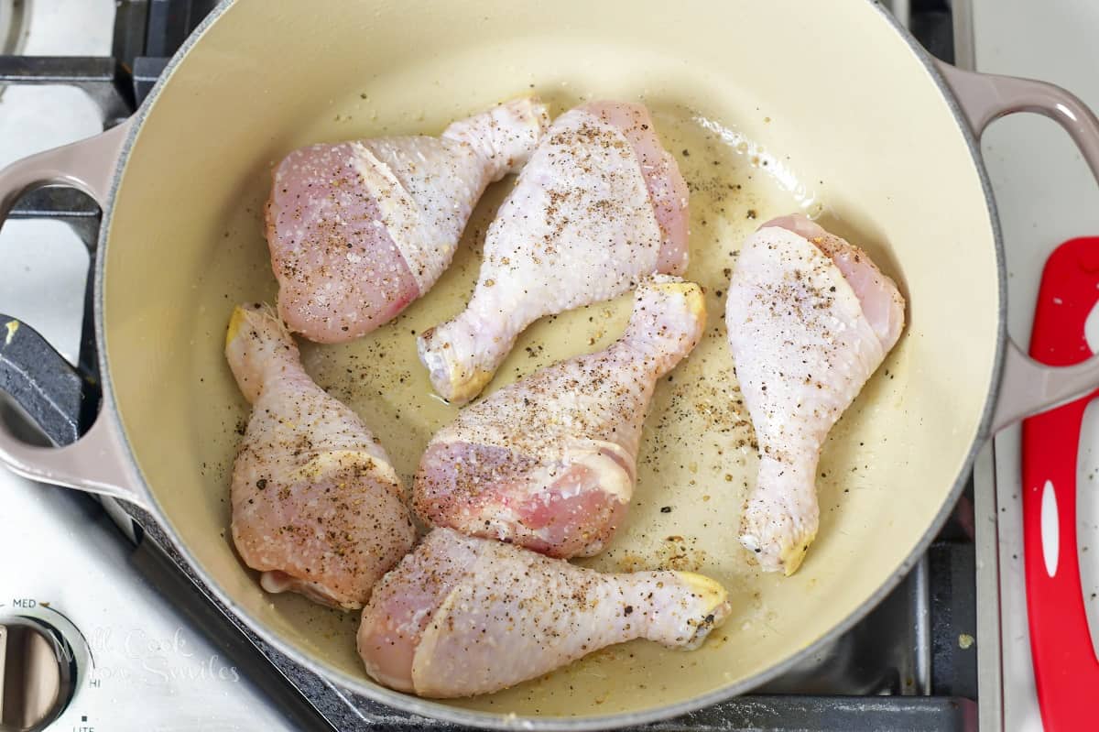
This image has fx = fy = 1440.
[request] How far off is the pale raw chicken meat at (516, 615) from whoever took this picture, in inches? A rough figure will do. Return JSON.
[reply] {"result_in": 19}
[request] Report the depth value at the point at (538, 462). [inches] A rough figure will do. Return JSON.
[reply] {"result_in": 20}
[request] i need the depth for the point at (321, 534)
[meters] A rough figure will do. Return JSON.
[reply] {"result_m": 0.49}
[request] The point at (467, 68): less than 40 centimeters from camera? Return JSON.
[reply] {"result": false}
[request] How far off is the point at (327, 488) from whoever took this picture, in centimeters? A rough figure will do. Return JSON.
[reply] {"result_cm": 50}
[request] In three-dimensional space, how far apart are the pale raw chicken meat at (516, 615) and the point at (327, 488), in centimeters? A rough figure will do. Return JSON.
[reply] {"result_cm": 8}
